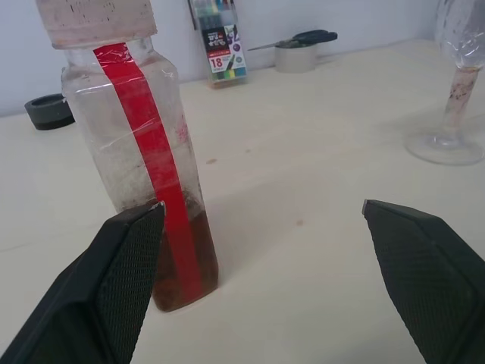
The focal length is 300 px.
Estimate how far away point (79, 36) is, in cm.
10.0
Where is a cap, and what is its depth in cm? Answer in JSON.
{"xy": [74, 23], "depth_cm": 9.8}
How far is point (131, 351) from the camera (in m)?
0.072
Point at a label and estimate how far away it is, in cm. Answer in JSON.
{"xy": [221, 41], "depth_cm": 49.5}
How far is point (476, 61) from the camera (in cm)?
23.3
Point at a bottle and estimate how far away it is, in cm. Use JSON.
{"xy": [120, 86], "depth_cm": 10.8}
